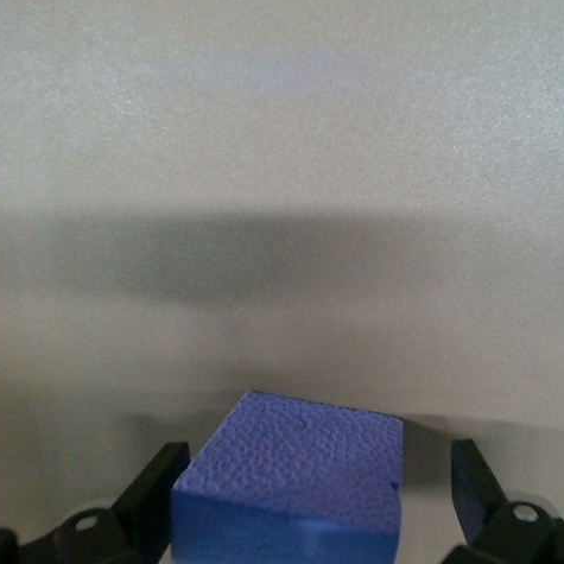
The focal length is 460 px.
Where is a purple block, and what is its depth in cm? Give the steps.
Location: (292, 483)
Opposite edges: (179, 477), (400, 477)
Size in pixels = 400 − 179 = 221 px
Real size ≈ 6.1 cm
Distance from the camera = focal length × real size ÷ size in pixels = 460 × 6.1 ÷ 221 = 12.7 cm
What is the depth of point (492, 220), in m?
0.146
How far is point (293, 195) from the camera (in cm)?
15.2
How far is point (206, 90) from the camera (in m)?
0.149
